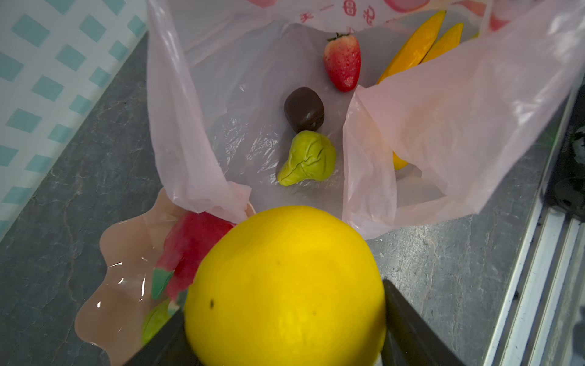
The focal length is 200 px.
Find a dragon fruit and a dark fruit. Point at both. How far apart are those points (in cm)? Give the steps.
Dragon fruit: pixel (193, 241), depth: about 21.4 cm
Dark fruit: pixel (304, 109), depth: about 28.7 cm
Offset across the image: about 19.3 cm
Depth offset = 28.7 - 21.4 = 7.3 cm
Straight-line distance = sqrt(offset across the image^2 + depth offset^2) = sqrt(19.3^2 + 7.3^2) = 20.6 cm
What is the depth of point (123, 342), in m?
0.26
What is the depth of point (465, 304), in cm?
27.5
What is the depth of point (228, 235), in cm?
7.7
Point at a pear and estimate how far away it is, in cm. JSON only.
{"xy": [308, 159], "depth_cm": 26.5}
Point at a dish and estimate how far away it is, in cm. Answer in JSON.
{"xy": [120, 253], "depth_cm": 26.6}
